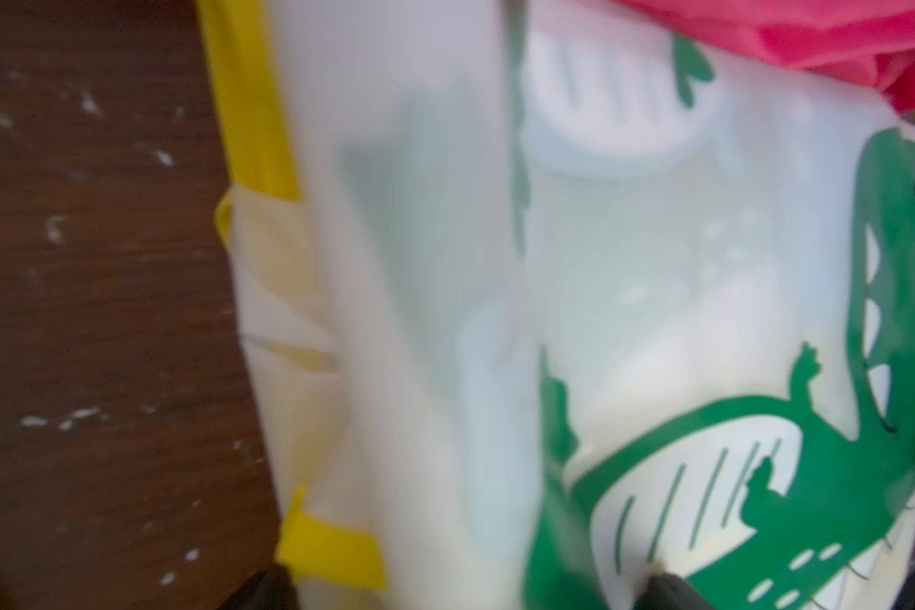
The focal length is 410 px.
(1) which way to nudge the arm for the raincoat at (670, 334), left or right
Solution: Right.
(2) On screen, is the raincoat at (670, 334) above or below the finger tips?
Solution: Above.
